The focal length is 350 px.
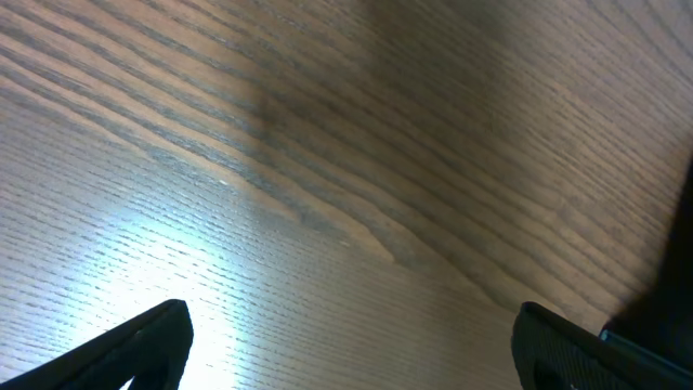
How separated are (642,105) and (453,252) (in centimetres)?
16.4

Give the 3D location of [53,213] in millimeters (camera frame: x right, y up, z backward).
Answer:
(-139, -9, -163)

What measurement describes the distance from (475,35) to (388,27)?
5.3 cm

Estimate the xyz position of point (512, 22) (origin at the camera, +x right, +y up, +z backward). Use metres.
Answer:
(0.095, 0.101, -0.204)

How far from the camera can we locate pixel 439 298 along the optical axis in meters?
0.215

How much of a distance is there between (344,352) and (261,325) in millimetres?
52

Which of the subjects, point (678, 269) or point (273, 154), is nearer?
point (273, 154)

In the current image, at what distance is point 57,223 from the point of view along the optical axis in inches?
6.45

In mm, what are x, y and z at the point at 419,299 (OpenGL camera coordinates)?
(42, -63, -212)

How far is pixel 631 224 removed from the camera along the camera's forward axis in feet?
0.797

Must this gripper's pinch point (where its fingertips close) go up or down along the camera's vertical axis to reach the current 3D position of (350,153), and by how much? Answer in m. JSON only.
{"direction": "up", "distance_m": 0.056}

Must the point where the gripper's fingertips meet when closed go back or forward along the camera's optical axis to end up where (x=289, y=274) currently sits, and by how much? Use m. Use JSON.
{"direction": "forward", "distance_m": 0.097}

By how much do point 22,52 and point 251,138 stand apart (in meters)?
0.103

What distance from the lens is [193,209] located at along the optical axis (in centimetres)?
17.7

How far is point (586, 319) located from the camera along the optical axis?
0.801 ft

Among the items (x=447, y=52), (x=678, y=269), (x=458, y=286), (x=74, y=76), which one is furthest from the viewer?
(x=678, y=269)

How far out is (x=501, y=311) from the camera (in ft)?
0.745

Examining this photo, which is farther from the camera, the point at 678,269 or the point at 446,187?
the point at 678,269

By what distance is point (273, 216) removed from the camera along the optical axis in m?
0.186

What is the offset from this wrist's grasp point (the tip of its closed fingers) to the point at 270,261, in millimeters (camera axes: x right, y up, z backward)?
(-42, -2, -94)

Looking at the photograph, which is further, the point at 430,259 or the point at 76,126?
the point at 430,259

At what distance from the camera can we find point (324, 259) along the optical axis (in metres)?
0.196

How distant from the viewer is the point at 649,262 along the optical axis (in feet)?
0.823

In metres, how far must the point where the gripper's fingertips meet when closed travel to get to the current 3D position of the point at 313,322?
0.112

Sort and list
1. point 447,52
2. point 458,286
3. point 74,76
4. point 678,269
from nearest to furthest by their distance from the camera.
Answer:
point 74,76 < point 447,52 < point 458,286 < point 678,269

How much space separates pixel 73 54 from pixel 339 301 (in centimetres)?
17.7

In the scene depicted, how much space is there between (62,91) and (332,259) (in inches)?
5.97
